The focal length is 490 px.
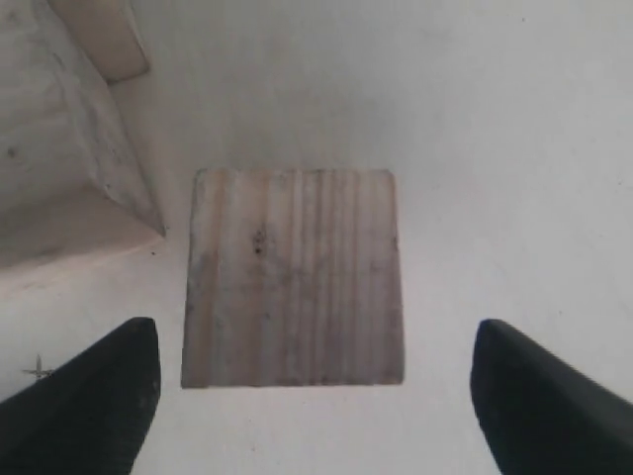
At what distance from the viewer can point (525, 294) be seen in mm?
162

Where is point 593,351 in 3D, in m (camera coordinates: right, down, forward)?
(0.090, 0.043, 0.159)

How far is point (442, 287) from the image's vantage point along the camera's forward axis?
0.529 feet

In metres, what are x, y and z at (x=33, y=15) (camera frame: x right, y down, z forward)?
(-0.065, -0.047, 0.113)

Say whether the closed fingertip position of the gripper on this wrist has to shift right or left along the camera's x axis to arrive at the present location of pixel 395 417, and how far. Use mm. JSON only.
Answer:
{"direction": "right", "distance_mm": 25}

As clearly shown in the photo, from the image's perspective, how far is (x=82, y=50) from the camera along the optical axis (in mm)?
150

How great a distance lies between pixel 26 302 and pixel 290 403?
0.292 feet

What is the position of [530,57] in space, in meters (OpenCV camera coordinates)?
(0.080, -0.060, 0.183)

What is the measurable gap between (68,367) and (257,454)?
76mm

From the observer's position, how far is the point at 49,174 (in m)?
0.10

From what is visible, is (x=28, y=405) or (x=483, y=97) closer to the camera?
(x=28, y=405)

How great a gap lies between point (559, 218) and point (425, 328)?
6.1cm

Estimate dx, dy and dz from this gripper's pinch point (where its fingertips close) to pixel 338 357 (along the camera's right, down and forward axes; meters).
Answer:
(0.006, -0.002, -0.016)

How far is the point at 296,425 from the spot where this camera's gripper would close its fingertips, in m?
0.04

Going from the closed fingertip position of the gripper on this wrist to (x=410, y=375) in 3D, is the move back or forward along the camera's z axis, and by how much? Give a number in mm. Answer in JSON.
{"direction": "forward", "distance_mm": 34}

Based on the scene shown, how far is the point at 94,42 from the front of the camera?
151mm

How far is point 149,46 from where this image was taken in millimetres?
178

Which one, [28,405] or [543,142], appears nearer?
[28,405]

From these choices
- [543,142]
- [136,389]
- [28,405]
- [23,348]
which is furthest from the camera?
[543,142]

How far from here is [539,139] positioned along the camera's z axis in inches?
6.90

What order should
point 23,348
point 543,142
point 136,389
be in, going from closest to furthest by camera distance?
1. point 136,389
2. point 23,348
3. point 543,142

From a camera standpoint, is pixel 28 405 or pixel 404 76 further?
pixel 404 76

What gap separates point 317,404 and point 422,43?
133mm

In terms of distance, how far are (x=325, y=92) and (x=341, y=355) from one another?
10.4 cm

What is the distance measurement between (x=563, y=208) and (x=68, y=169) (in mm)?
153

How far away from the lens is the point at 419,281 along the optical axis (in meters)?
0.16

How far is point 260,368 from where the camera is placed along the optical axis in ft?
0.34
